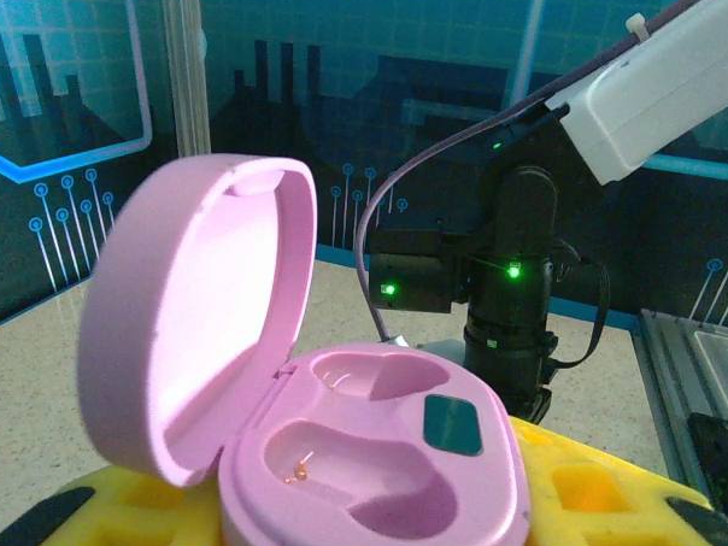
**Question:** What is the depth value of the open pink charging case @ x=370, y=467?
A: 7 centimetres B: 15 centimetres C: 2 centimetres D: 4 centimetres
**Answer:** A

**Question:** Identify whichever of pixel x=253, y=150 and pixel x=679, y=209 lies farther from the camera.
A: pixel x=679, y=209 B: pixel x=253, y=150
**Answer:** B

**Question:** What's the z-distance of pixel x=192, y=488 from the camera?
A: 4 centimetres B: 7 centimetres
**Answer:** B

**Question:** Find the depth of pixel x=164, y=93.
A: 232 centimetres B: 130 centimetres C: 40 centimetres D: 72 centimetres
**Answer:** D

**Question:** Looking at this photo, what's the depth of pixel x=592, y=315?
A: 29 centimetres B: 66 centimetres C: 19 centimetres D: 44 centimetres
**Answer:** B

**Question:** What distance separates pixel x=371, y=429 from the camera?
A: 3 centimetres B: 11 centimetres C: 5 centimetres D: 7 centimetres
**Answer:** D

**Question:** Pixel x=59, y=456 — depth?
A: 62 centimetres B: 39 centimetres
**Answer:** B

